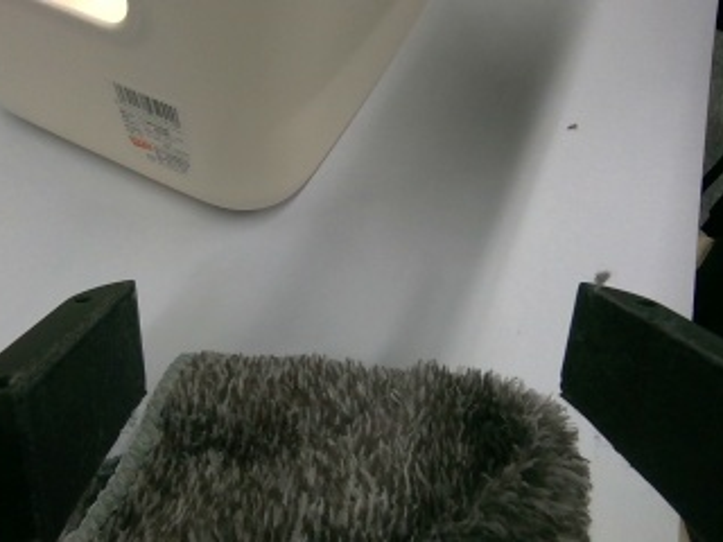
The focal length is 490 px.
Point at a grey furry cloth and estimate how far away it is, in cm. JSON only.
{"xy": [294, 448], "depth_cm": 12.8}
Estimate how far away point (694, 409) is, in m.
0.069
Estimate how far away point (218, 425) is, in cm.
13.1
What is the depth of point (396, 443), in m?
0.120
